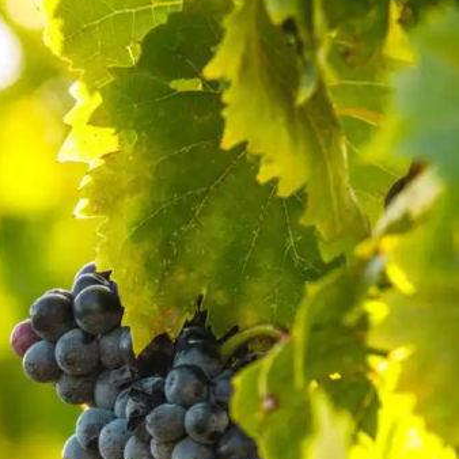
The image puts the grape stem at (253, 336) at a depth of 55.8 centimetres.
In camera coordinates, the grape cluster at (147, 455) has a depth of 56.4 centimetres.
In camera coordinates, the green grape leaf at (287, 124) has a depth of 51.4 centimetres.
